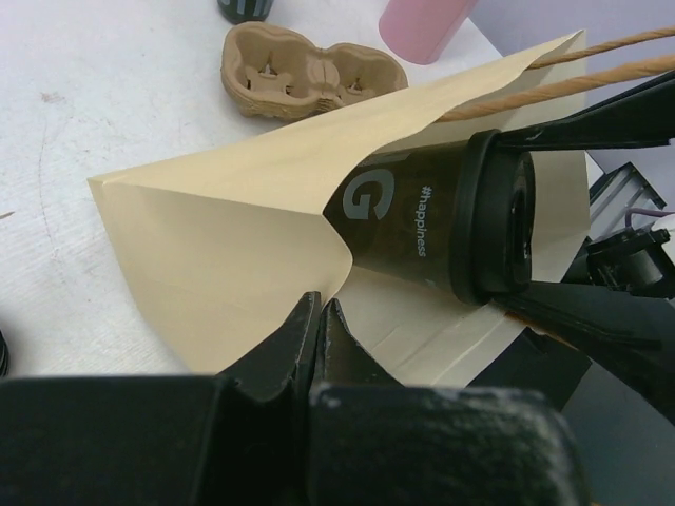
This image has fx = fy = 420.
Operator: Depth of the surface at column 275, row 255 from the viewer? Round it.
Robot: Roughly 16 centimeters.
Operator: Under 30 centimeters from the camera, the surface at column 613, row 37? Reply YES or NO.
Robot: NO.
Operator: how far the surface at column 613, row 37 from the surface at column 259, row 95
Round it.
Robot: Roughly 54 centimeters.
